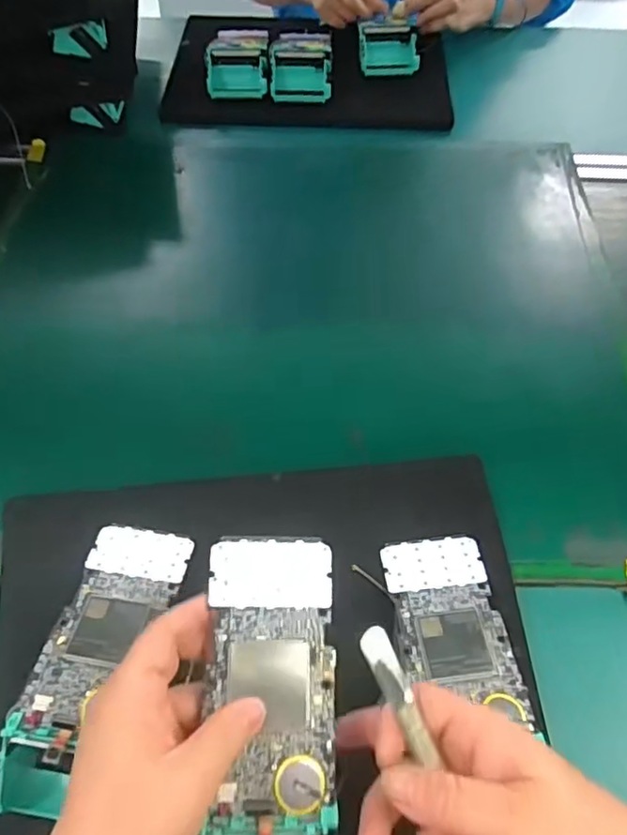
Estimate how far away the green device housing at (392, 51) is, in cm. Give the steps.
Edges: (359, 57), (420, 57)
True size ≈ 7.6 cm
Size in pixels = 420 − 359 = 61 px
Focal length ≈ 590 px
Depth = focal length × true size / size in pixels = 590 × 7.6 / 61 = 73.5 cm
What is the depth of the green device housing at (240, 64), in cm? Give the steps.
Edges: (236, 29), (236, 100)
True size ≈ 8.4 cm
Size in pixels = 100 − 29 = 71 px
Depth = focal length × true size / size in pixels = 590 × 8.4 / 71 = 69.8 cm
